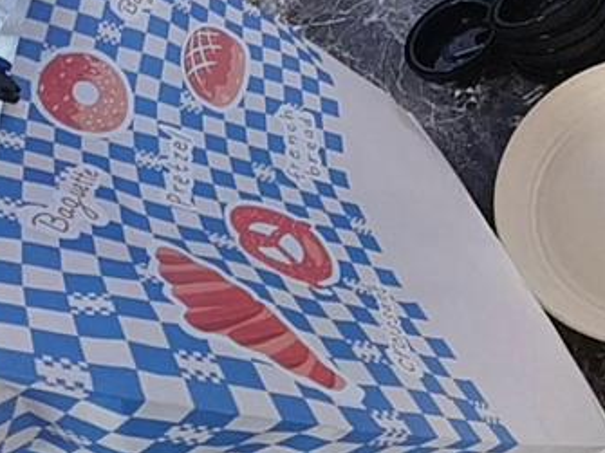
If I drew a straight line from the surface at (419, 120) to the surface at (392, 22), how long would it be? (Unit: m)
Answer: approx. 0.128 m
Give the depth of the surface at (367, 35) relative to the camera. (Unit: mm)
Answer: approx. 560 mm
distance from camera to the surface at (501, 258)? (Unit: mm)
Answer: approx. 352 mm
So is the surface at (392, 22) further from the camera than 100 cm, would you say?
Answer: no
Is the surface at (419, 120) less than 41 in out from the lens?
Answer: yes
